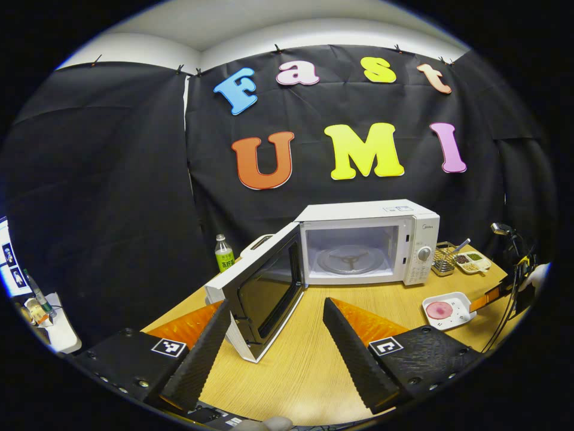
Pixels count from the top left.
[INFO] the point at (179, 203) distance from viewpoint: 80 centimeters
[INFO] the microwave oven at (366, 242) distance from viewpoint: 65 centimeters
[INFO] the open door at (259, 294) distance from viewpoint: 31 centimeters
